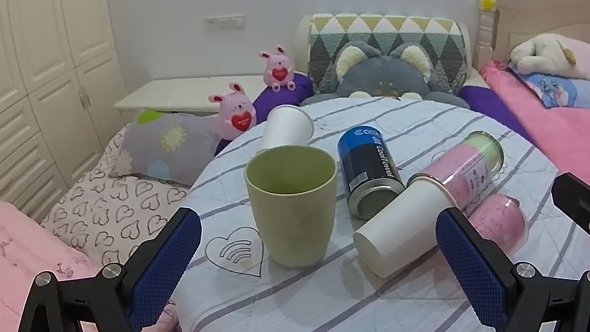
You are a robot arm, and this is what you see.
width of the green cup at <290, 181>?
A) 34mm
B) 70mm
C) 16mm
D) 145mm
B
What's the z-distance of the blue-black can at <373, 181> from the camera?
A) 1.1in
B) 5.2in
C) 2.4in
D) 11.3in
D
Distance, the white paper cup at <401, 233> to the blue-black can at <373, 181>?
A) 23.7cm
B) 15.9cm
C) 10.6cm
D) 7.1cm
D
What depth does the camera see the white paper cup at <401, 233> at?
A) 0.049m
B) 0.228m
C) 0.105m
B
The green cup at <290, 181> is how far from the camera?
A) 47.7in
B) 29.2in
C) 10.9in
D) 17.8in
C
